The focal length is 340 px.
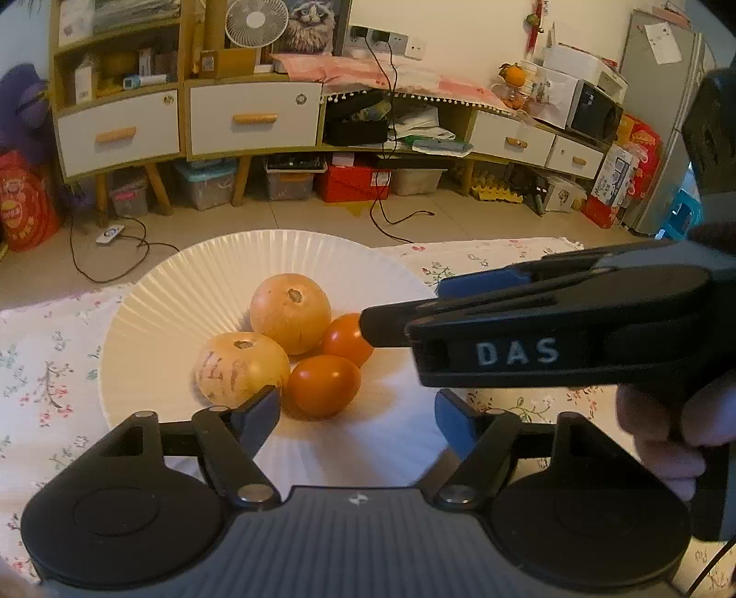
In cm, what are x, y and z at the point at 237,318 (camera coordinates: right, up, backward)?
(-8.1, -0.2, -22.1)

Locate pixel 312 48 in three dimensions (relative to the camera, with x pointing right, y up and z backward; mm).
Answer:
(-150, 883, -874)

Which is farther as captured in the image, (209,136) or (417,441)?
(209,136)

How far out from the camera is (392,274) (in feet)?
0.791

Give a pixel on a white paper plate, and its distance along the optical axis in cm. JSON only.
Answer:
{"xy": [184, 295], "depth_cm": 20.6}

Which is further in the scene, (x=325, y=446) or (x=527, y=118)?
(x=527, y=118)

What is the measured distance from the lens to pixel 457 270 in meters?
0.317

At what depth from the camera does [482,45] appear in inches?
40.19

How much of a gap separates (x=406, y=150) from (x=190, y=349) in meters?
1.002

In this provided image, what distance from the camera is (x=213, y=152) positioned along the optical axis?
80.5cm

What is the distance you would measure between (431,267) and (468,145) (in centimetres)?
92.9

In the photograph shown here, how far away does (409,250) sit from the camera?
33.4 cm

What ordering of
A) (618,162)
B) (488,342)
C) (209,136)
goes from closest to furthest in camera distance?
(488,342), (209,136), (618,162)

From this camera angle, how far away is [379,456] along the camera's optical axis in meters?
0.149

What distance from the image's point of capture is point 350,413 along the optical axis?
182 mm

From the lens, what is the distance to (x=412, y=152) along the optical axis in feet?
3.316

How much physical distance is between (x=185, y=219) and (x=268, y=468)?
95.5 centimetres

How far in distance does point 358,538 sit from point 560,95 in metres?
1.642
